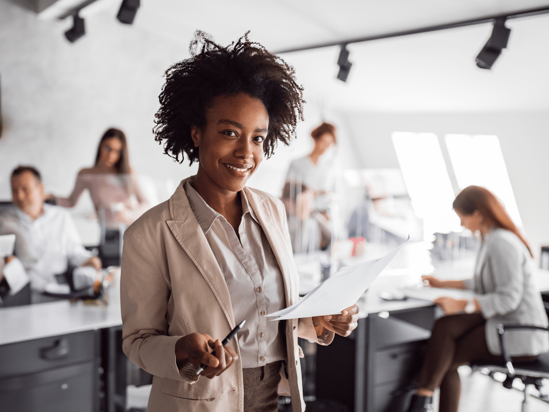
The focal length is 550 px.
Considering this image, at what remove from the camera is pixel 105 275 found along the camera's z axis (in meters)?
2.52

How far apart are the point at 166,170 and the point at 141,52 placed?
1170mm

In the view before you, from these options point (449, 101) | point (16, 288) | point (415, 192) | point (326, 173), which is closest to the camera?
point (16, 288)

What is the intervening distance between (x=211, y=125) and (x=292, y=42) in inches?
152

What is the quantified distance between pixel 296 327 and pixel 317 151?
2.81m

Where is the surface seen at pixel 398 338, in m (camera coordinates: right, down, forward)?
(0.61, 0.66, 2.71)

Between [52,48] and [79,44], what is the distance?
0.80 ft

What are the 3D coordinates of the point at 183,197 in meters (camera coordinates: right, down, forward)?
(-0.19, -0.02, 1.16)

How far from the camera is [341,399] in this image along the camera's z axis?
2819 millimetres

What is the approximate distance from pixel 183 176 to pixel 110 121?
847mm

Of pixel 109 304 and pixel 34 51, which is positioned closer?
pixel 109 304

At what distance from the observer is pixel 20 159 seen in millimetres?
4838

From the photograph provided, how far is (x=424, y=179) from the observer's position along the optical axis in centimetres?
577

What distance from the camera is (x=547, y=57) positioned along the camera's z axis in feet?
11.0

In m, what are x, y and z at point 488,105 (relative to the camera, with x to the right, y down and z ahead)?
(1.75, -0.83, 4.45)

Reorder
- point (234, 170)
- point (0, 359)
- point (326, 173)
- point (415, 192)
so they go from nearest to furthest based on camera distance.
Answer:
point (234, 170), point (0, 359), point (326, 173), point (415, 192)

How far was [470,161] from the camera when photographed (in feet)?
17.0

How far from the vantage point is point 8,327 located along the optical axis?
2133mm

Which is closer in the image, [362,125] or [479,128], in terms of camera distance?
[479,128]

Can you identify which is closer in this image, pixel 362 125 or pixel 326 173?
pixel 326 173

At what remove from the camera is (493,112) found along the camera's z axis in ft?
15.0

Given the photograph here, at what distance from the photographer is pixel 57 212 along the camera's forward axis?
2.69m

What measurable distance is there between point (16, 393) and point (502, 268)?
208cm
